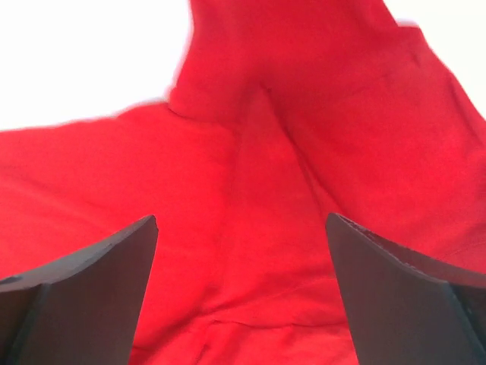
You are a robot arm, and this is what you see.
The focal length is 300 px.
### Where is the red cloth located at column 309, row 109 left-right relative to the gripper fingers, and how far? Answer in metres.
Right: 0.049 m

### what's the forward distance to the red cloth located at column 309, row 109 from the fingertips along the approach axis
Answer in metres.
0.100 m

